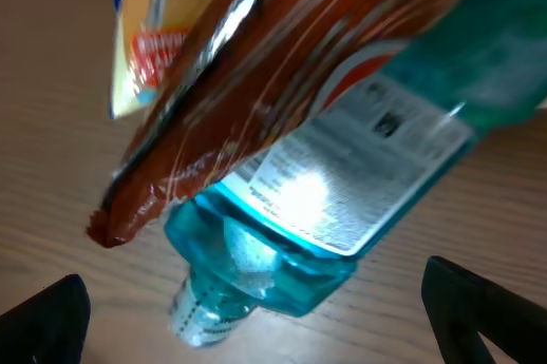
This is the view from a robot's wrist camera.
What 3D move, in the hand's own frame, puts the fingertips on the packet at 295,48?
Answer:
12 mm to the right / 64 mm up / 14 mm forward.
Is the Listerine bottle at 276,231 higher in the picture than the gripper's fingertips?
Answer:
Yes.
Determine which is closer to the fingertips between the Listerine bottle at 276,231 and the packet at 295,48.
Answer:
The Listerine bottle.
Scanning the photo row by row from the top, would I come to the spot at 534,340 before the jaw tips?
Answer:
No.
